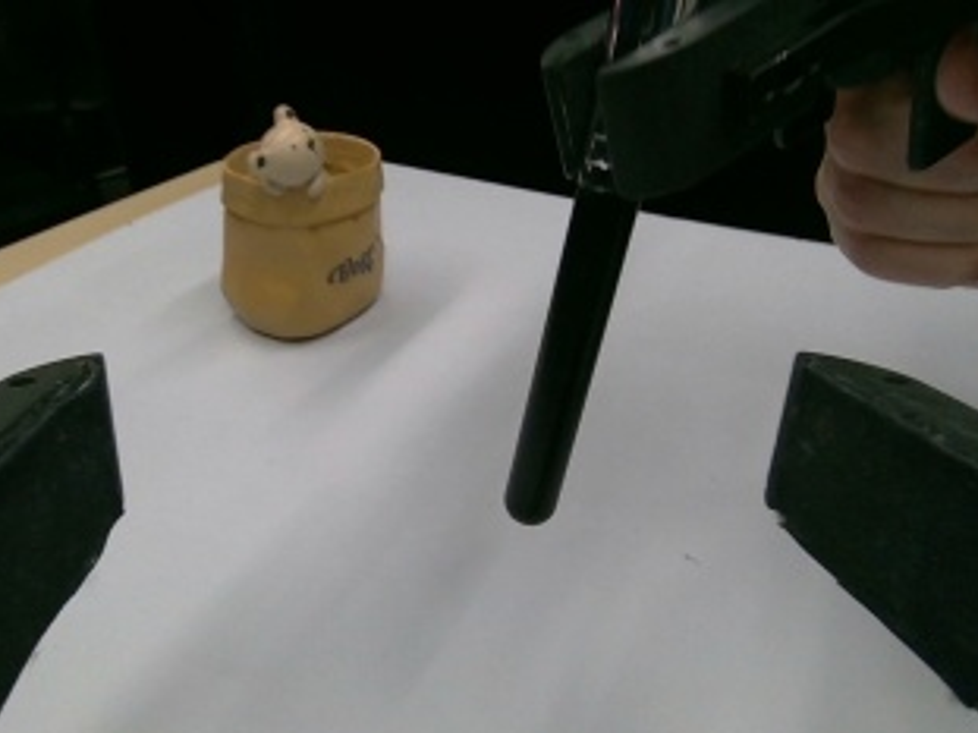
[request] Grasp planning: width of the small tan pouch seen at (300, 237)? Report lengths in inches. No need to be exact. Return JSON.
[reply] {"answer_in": 3}
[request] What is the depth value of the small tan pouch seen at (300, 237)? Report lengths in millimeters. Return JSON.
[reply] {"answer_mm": 305}
